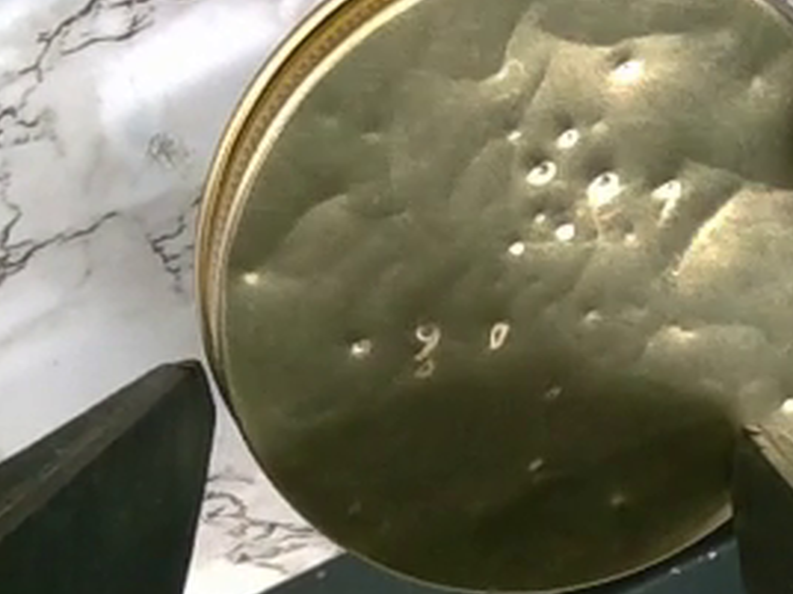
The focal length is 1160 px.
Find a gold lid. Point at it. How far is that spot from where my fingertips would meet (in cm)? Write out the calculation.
Where the fingertips would meet: at (461, 458), depth ≈ 14.9 cm
Gold lid: at (540, 223), depth ≈ 13.3 cm
Forward = object depth - fingertip depth = 13.3 - 14.9 = -1.6 cm
Right of the fingertips ≈ 1.0 cm
Down from the fingertips ≈ -2.9 cm
Distance = √(forward² + right² + down²) = √((-1.6)² + 1.0² + (-2.9)²) = 3.5 cm
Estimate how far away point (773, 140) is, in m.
0.14
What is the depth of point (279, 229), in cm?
12.5
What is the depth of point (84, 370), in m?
0.20
